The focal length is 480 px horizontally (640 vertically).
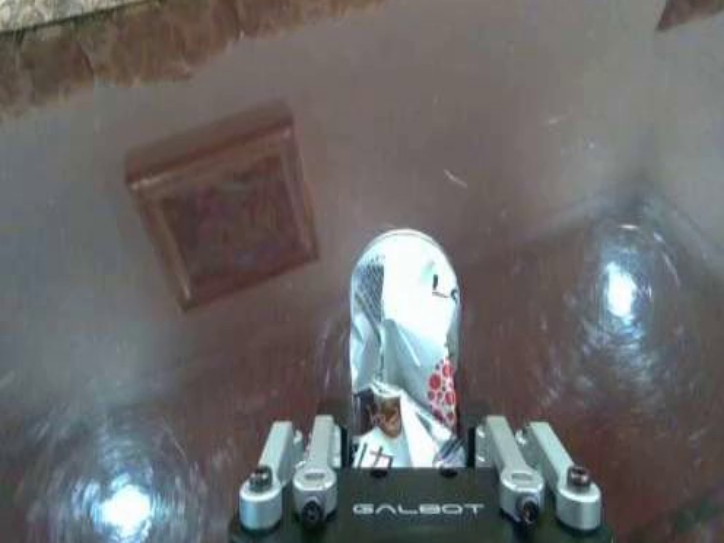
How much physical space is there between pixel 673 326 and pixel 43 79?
28.71 inches

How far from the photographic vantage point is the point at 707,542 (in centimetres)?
19.5

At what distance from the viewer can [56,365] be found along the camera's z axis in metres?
0.317

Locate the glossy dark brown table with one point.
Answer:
(536, 136)

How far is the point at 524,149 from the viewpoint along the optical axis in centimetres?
37.8

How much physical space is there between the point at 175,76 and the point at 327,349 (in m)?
0.403

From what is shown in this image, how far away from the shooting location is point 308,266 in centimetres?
33.6

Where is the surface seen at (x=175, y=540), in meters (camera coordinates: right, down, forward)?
(-0.090, 0.098, 0.234)

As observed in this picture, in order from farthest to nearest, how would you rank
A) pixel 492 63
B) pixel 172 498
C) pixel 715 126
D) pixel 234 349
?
pixel 492 63 → pixel 715 126 → pixel 234 349 → pixel 172 498

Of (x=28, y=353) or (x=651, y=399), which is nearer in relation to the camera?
(x=651, y=399)

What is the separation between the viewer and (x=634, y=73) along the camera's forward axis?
1.381 feet

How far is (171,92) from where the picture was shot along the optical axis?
1.779 feet

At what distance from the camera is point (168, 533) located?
23.7 cm

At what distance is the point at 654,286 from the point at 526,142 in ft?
0.468

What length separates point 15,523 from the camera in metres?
0.254

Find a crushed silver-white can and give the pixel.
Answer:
[405,339]

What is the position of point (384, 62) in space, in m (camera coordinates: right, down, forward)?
(0.025, -0.170, 0.506)

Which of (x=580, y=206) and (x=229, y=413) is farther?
(x=580, y=206)

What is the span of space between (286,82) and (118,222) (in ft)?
0.673
